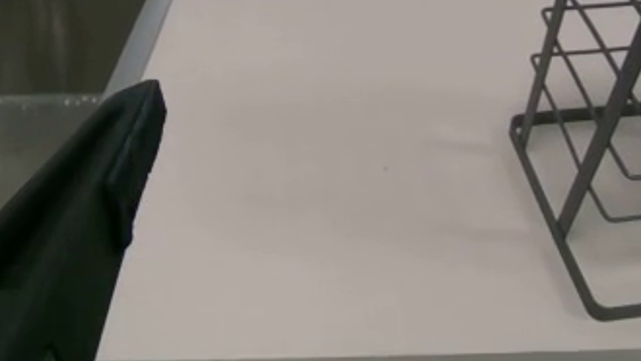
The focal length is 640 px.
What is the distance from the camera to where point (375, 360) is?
1.086 ft

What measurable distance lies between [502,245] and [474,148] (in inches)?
3.10

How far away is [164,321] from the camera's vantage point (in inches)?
13.81

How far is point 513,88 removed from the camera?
0.460 metres

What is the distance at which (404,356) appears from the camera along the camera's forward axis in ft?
1.083

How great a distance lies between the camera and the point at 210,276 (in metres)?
0.368

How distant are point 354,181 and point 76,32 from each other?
400 mm

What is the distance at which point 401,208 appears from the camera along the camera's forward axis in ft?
1.286

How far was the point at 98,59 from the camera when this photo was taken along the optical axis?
2.204ft

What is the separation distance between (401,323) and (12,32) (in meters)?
0.534

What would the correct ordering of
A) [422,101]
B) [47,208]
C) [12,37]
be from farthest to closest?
[12,37] > [422,101] > [47,208]

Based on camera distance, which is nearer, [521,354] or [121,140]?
[121,140]

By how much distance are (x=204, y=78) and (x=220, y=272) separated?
176 millimetres

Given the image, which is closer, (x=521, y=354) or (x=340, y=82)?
(x=521, y=354)

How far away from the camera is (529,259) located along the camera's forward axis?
36.4 centimetres

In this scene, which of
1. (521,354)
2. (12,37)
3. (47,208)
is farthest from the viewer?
(12,37)

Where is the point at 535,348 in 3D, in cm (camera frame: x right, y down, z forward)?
(11.2, 8.7, 32.8)

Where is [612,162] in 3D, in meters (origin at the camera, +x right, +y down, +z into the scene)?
(0.190, -0.012, 0.401)

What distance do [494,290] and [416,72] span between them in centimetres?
19.2

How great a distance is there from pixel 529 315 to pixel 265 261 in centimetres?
15.0

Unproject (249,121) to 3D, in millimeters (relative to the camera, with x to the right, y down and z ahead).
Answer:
(-50, -42, 450)

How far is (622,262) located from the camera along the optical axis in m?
0.353

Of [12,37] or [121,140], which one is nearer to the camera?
[121,140]
